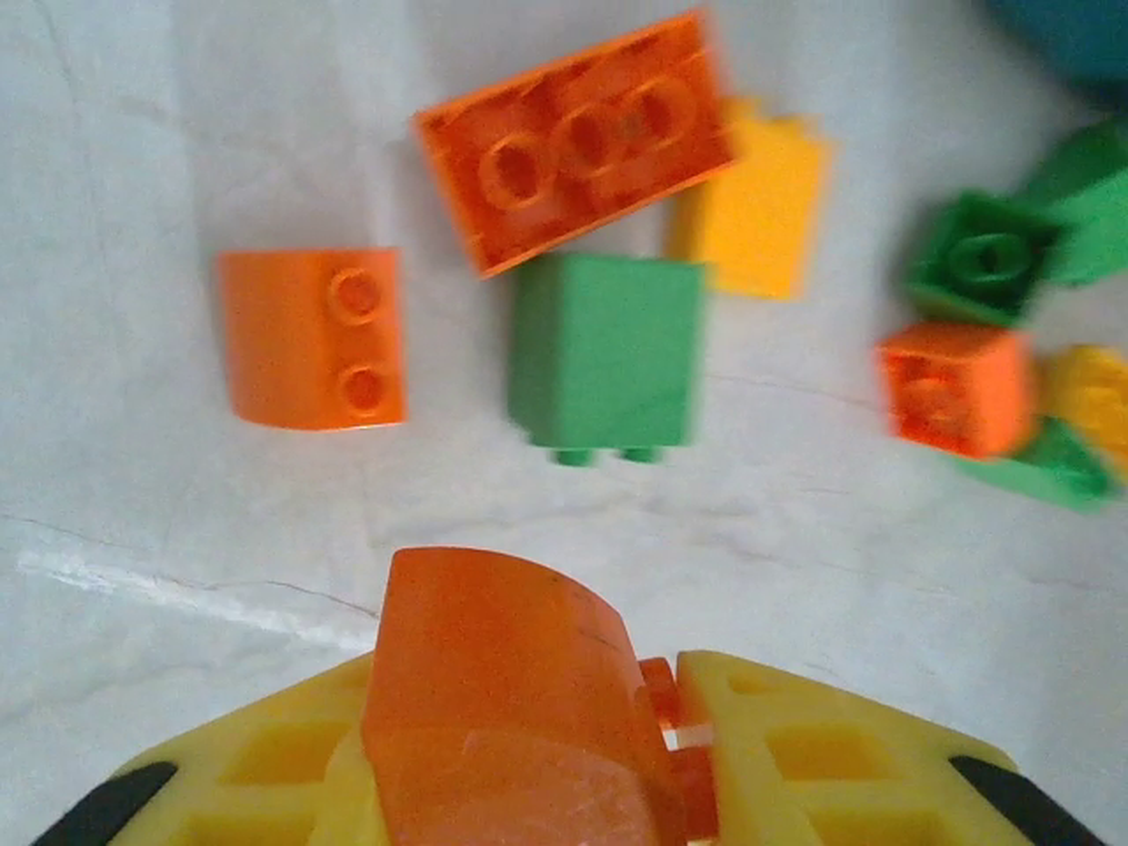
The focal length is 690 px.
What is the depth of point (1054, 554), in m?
0.26
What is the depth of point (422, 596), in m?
0.08
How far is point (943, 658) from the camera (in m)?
0.25
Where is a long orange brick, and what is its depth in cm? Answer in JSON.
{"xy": [580, 140], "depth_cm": 13.7}
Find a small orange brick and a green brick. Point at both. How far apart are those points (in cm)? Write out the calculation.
Small orange brick: at (314, 337), depth ≈ 11.8 cm
Green brick: at (608, 349), depth ≈ 13.6 cm
Offset across the image ≈ 5.2 cm
Depth offset = 13.6 − 11.8 = 1.8 cm
Straight-line distance = √(offset across the image² + depth offset²) = √(5.2² + 1.8²) = 5.5 cm
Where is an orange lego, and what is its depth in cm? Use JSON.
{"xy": [503, 677], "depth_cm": 6.7}
